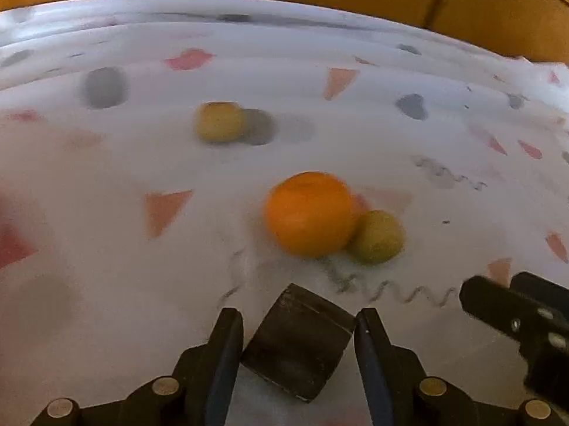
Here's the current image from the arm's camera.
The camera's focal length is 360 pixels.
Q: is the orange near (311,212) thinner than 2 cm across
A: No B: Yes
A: A
